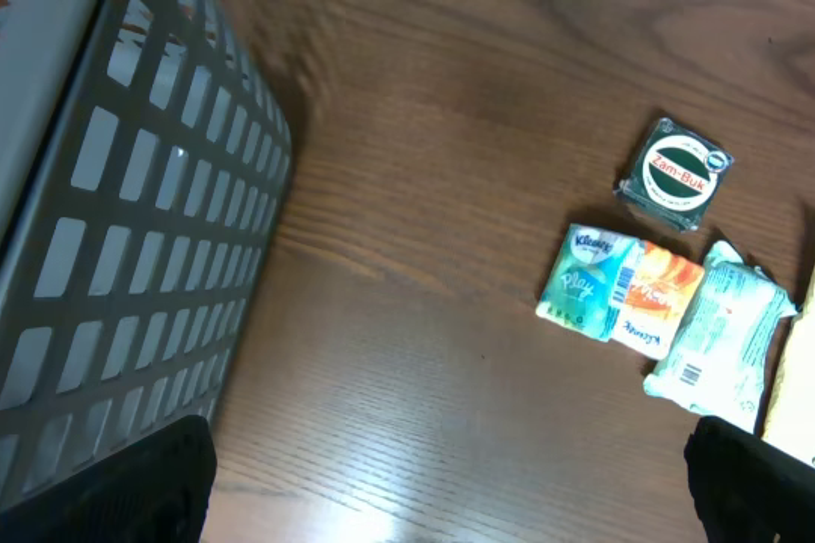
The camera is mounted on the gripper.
(1) The small green packet @ (x=681, y=165) closer than 20 cm to the fingertips?
a: No b: Yes
Solution: a
(2) The grey slotted basket @ (x=104, y=315) closer than 40 cm to the fingertips?
a: Yes b: No
Solution: a
